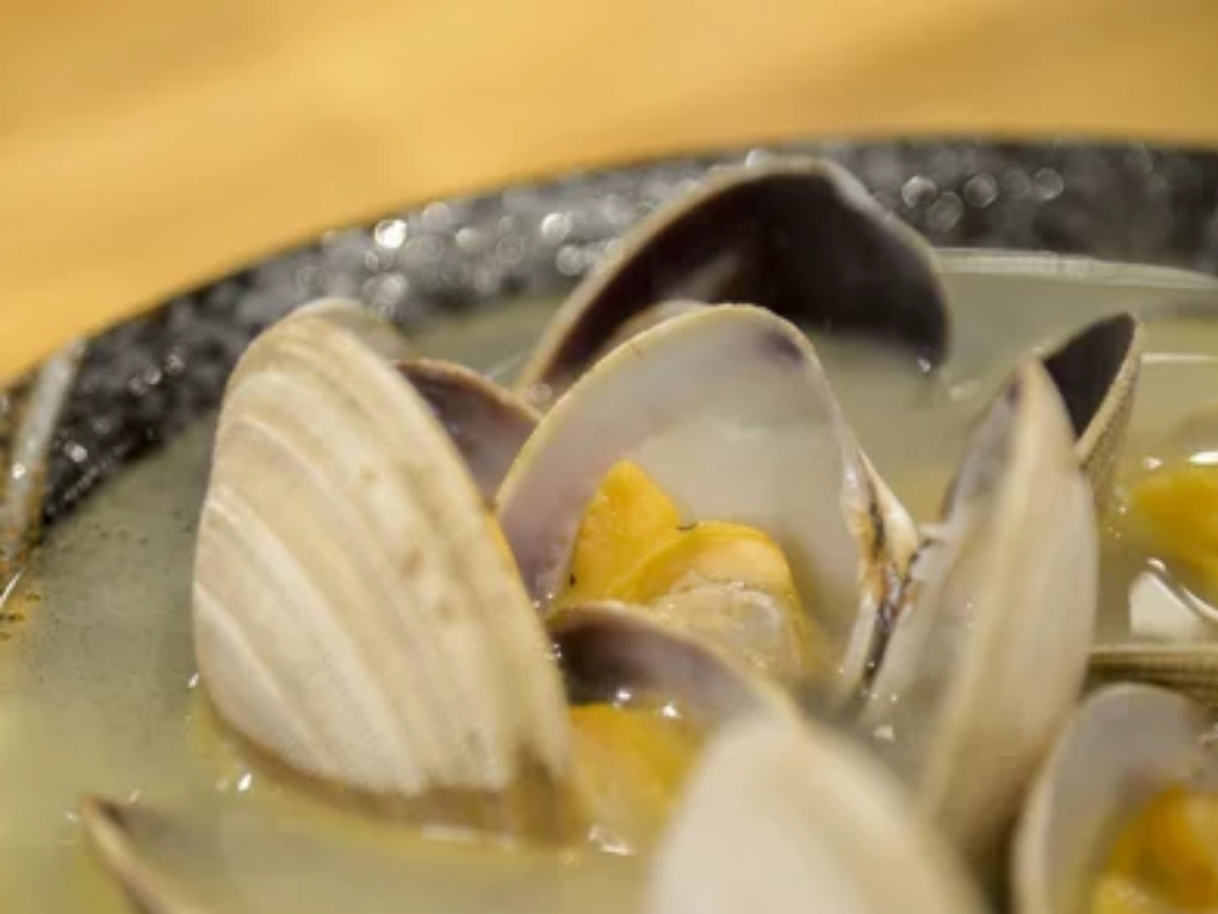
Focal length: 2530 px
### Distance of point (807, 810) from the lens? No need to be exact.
14 cm

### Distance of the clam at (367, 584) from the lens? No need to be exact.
18 cm

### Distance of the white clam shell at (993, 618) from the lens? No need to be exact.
17 cm

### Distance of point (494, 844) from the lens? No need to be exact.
19 cm

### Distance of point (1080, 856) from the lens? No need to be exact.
17 cm

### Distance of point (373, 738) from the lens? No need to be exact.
18 cm

